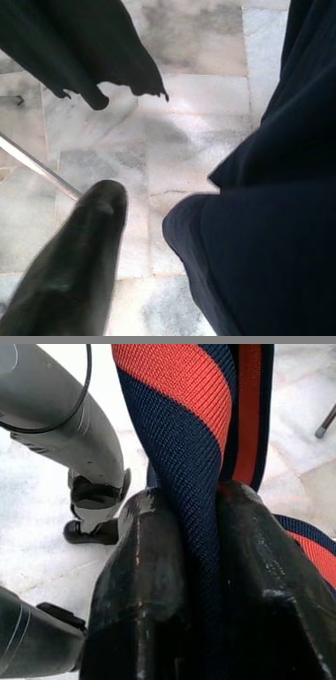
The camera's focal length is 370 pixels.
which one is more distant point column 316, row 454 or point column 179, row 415 point column 316, row 454
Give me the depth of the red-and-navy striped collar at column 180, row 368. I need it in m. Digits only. 0.071
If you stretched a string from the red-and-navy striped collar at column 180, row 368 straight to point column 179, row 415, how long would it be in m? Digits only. 0.009
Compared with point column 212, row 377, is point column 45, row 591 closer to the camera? No
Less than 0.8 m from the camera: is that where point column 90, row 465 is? Yes
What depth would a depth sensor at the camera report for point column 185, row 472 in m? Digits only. 0.071
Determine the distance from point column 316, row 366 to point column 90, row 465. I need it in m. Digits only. 1.032
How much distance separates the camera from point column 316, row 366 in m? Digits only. 1.211
